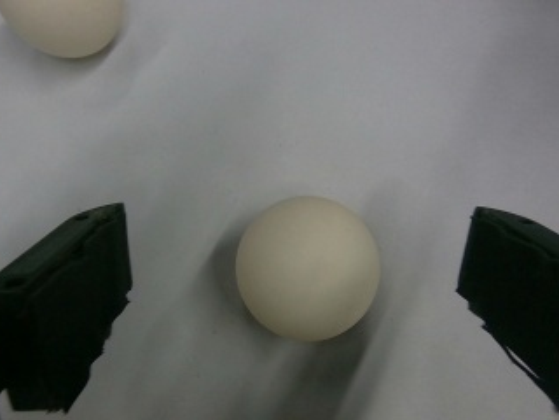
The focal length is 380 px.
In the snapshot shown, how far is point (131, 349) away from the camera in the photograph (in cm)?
11.6

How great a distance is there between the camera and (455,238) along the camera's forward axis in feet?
0.452

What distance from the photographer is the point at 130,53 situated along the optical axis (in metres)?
0.145

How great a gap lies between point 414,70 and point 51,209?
147mm

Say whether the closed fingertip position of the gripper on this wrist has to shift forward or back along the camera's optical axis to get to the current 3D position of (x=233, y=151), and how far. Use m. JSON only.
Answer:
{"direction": "forward", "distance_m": 0.024}

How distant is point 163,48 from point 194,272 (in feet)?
0.292

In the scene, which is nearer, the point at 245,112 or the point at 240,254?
the point at 240,254

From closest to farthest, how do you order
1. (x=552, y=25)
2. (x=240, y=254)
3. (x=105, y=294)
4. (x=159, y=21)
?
(x=105, y=294) < (x=240, y=254) < (x=159, y=21) < (x=552, y=25)

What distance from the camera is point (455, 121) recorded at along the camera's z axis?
152mm

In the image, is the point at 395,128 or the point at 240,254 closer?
the point at 240,254

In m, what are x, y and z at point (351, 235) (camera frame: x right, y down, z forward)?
(0.018, 0.006, 0.096)

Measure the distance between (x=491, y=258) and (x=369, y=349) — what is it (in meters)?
0.055

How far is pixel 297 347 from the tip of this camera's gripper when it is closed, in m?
0.037

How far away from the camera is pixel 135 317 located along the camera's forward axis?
0.389 feet

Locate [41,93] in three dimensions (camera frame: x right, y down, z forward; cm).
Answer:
(-8.9, -4.3, 13.6)

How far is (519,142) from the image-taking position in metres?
0.152

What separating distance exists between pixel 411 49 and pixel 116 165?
126 mm

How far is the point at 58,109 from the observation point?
135mm

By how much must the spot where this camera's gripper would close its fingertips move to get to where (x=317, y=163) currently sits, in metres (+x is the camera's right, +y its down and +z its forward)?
(0.010, -0.025, 0.026)

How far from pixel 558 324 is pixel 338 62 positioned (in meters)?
0.119

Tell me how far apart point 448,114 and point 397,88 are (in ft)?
0.073

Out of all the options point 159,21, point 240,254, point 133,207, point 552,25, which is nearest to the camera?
point 240,254

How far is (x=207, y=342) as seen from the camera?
0.119 meters

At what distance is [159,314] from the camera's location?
12.0 cm

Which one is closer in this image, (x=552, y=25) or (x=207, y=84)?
(x=207, y=84)

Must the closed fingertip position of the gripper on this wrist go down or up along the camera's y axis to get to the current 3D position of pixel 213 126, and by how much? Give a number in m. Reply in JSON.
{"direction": "up", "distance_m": 0.039}

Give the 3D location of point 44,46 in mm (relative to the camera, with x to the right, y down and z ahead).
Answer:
(-79, -55, 123)
